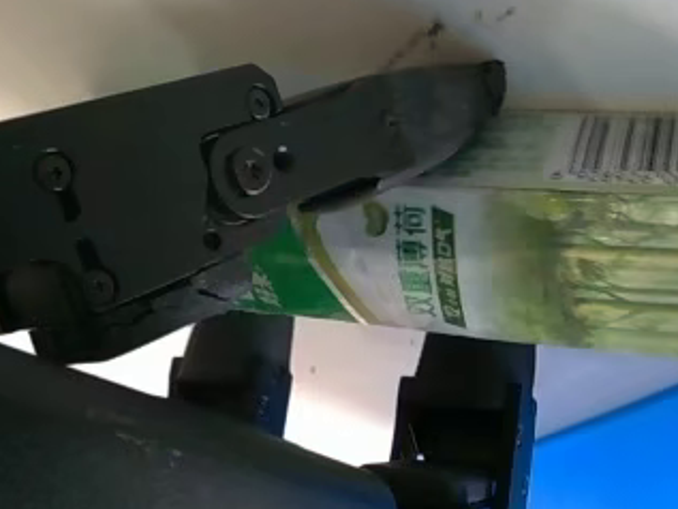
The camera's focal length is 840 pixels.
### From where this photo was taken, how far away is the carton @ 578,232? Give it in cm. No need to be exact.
roughly 13 centimeters

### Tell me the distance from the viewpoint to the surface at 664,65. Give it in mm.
roughly 132 millimeters

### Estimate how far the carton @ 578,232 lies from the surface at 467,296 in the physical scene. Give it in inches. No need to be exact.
roughly 1 inch

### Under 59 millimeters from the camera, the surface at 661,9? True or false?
false

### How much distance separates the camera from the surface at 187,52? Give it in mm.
roughly 157 millimeters

